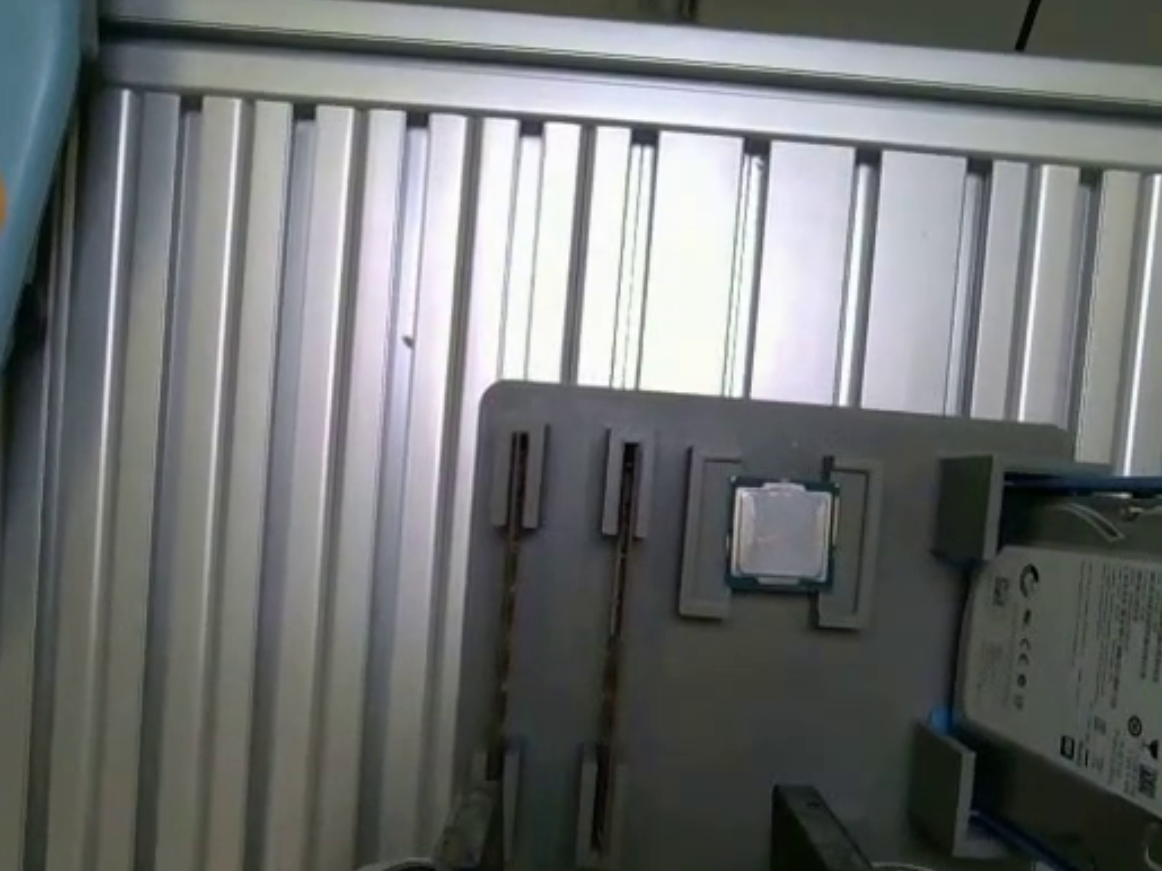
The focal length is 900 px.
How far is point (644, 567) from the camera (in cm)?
30.5
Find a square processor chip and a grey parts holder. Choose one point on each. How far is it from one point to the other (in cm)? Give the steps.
Square processor chip: at (775, 535), depth ≈ 29.5 cm
Grey parts holder: at (752, 725), depth ≈ 30.8 cm
Gap across the image ≈ 6.6 cm
Depth gap = 30.8 - 29.5 = 1.3 cm
Total distance = sqrt(gap across the image^2 + depth gap^2) = sqrt(6.6^2 + 1.3^2) = 6.7 cm
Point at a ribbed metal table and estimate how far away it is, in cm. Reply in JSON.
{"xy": [280, 429], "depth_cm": 30.9}
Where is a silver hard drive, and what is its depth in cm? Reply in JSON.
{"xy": [1102, 666], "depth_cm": 22.7}
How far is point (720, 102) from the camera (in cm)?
30.5
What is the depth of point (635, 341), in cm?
30.8
